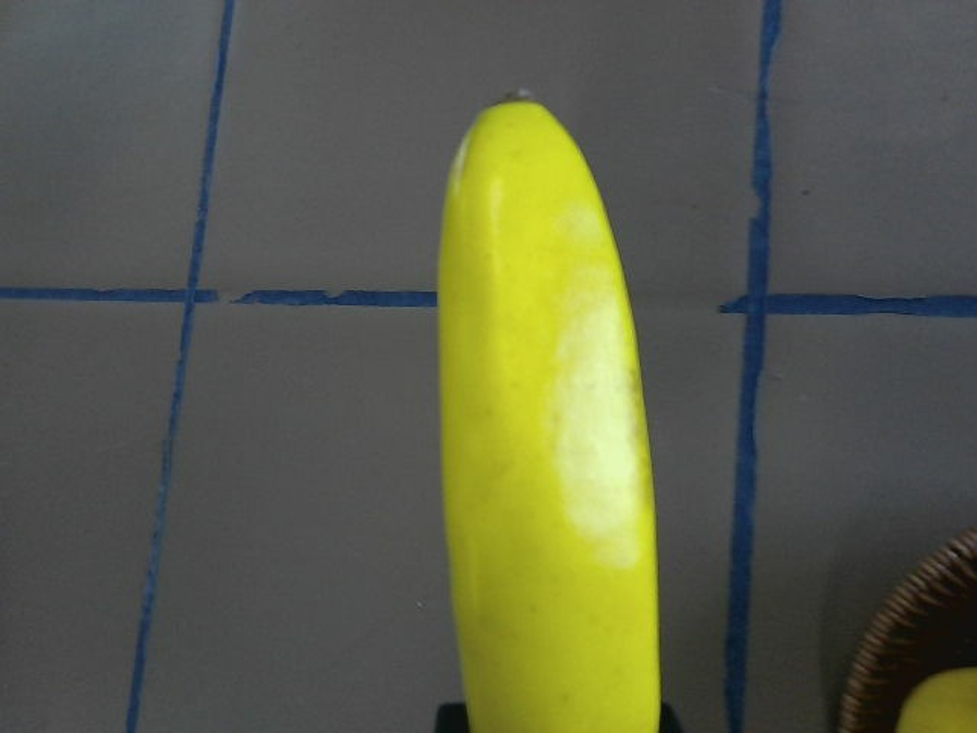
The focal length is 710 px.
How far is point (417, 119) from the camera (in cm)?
46.4
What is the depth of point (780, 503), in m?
0.34
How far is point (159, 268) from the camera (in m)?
0.55
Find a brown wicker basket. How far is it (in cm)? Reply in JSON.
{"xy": [921, 634], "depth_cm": 28.4}
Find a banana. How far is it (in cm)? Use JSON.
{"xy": [544, 431], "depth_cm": 11.1}
